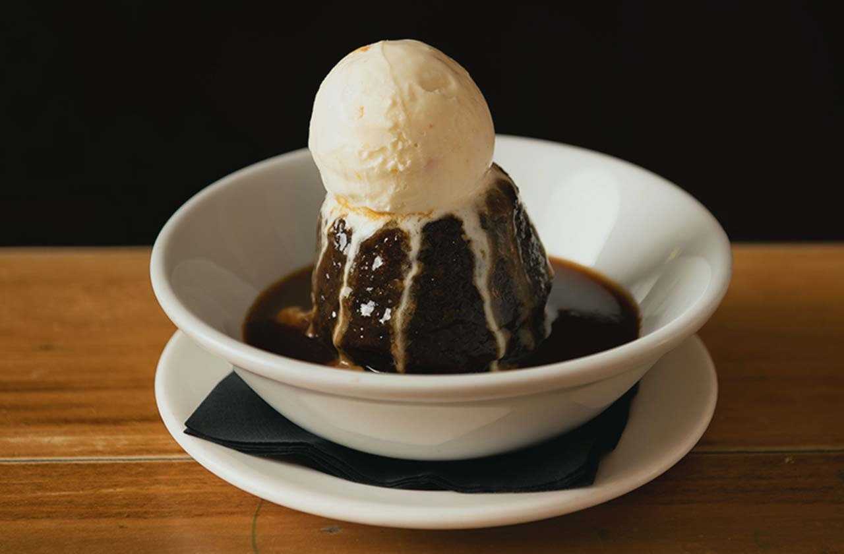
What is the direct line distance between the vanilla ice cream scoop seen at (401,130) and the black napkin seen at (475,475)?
0.098 m
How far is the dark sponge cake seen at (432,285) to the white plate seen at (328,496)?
0.075 m
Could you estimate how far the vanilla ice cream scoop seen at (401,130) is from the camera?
0.443 m
